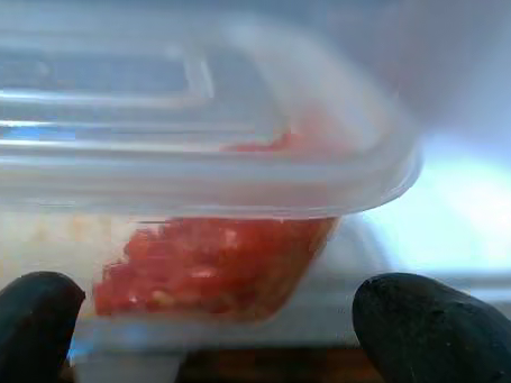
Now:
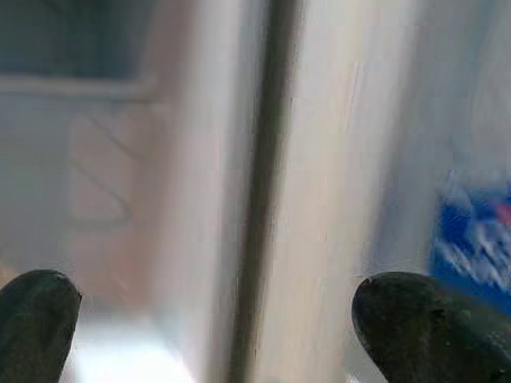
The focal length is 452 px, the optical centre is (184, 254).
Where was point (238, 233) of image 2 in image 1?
out of view
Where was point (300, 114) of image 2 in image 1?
out of view
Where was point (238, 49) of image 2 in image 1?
out of view
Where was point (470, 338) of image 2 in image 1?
on the gripper
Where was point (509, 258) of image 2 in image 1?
out of view
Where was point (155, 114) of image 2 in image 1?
out of view
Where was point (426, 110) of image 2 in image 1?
out of view
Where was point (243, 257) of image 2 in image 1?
out of view
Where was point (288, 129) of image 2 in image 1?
out of view
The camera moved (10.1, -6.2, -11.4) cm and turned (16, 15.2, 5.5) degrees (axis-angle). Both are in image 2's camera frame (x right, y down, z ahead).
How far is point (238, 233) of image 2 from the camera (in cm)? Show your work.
In image 1: out of view, so can't triangulate
Estimated depth ~ 25.1 cm
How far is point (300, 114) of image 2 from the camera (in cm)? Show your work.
In image 1: out of view, so can't triangulate
Estimated depth ~ 19.1 cm
